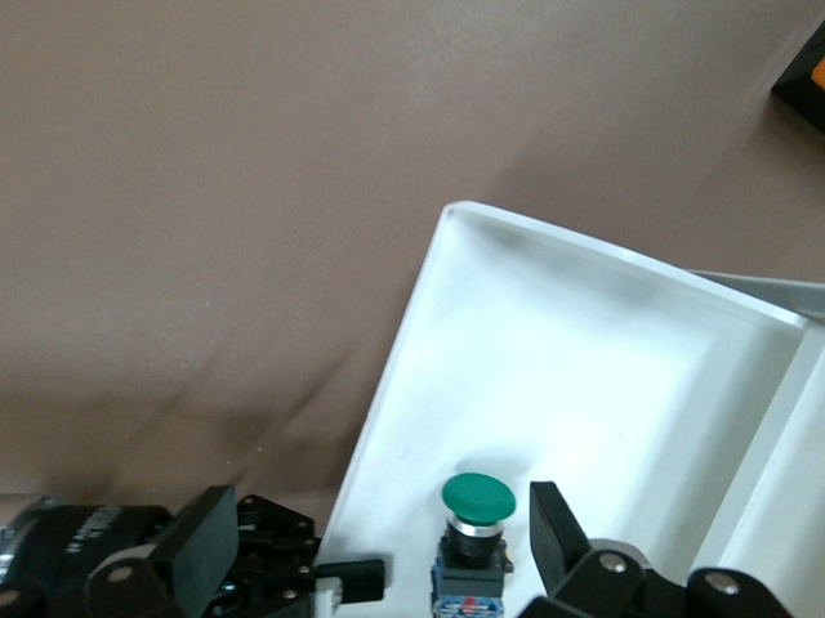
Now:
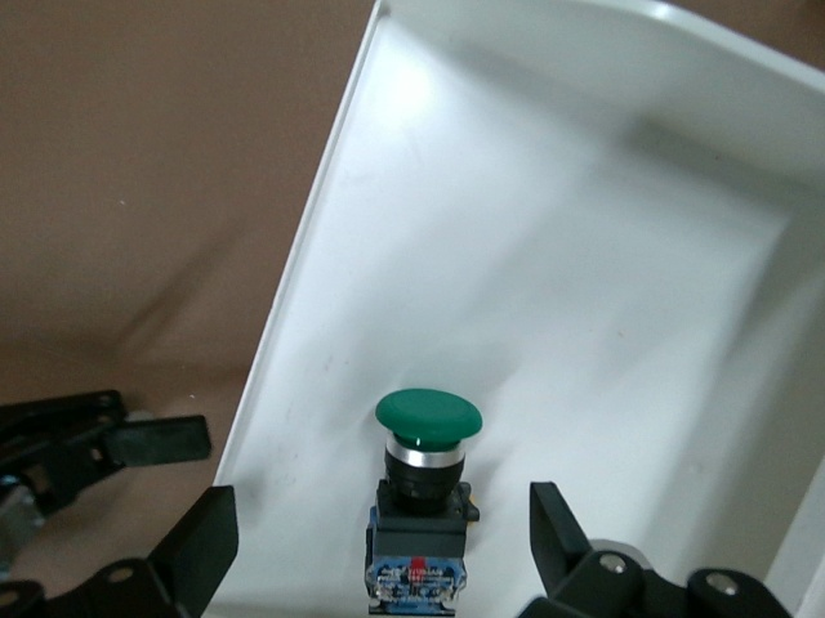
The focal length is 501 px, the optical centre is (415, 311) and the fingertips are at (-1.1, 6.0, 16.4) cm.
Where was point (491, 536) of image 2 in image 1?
[520, 578]
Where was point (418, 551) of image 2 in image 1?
[470, 593]
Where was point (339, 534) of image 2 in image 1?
[411, 574]
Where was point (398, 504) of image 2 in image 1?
[455, 558]
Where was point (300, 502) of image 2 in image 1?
[383, 550]
